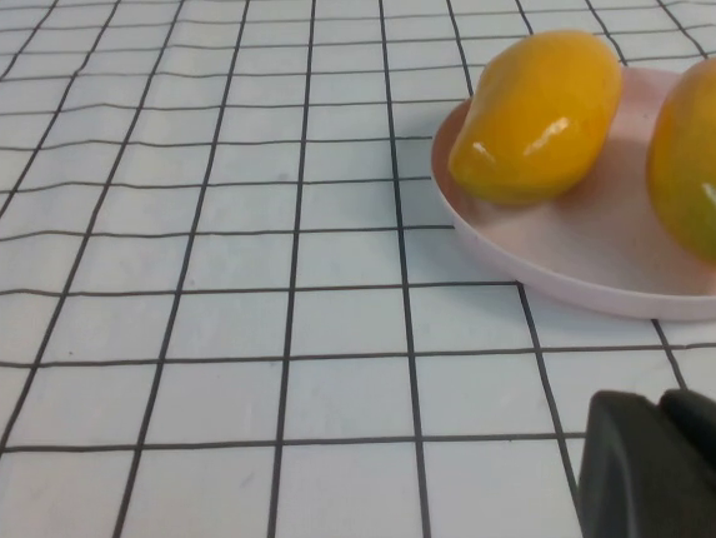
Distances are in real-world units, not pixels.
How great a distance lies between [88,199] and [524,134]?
213 millimetres

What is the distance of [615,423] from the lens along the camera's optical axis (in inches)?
3.83

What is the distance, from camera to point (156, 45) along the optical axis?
50.9 cm

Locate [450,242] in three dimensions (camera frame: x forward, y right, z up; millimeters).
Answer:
(340, 42, 12)

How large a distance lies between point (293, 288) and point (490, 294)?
3.27 inches

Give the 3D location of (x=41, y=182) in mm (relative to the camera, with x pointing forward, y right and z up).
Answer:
(391, -162, 45)

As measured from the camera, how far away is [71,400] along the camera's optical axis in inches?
11.02

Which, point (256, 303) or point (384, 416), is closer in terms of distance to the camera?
point (384, 416)

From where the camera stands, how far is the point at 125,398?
0.279 metres

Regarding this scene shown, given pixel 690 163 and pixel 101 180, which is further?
pixel 101 180

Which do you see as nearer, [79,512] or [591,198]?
[79,512]

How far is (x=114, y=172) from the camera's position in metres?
0.395

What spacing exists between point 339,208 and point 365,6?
23.7 cm

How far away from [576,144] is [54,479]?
0.239 m

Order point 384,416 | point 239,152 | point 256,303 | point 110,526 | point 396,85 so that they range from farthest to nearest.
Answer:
point 396,85 → point 239,152 → point 256,303 → point 384,416 → point 110,526

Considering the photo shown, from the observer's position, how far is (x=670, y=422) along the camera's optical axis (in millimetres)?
98

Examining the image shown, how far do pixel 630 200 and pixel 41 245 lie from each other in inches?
10.75

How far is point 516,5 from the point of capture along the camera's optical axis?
1.732 ft

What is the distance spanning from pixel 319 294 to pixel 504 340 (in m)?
0.079

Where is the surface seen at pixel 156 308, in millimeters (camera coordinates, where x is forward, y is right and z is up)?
(316, -84, -17)

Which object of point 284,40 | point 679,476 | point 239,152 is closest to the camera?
point 679,476

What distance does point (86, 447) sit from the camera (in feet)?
0.866

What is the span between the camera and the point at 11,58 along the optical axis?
50.5cm
